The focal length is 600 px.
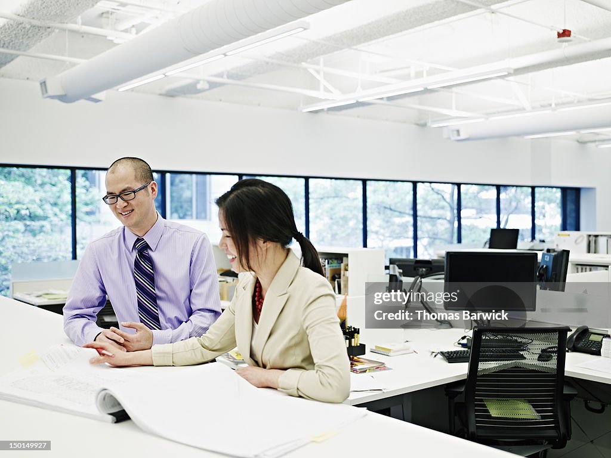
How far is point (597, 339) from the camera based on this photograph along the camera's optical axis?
3285mm

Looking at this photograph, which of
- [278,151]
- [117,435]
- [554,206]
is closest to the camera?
[117,435]

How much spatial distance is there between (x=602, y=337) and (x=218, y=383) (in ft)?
8.80

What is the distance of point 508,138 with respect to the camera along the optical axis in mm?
11703

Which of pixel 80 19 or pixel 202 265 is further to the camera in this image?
pixel 80 19

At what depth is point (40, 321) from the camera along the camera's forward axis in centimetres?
230

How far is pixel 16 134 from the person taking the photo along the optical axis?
665 cm

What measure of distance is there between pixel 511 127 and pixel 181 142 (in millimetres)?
4520

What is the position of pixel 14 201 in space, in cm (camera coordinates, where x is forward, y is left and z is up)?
(686, 334, 32)

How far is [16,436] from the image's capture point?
115 cm

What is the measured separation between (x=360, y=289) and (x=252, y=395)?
320 cm

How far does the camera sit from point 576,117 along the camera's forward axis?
24.8 feet

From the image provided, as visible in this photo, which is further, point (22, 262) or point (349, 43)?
point (22, 262)

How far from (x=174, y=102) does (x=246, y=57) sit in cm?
210

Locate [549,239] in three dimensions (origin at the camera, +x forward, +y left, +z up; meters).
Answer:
(12.67, -5.17, -0.22)

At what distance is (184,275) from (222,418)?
104 centimetres

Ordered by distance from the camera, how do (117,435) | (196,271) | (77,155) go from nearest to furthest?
(117,435) < (196,271) < (77,155)

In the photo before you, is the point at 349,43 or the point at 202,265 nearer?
the point at 202,265

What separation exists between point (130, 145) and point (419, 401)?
205 inches

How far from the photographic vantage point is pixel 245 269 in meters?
1.57

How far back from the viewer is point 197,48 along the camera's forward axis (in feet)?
13.5

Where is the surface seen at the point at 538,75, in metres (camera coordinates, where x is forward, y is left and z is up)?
(8.55, -3.33, 2.19)

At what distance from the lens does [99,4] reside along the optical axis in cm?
549
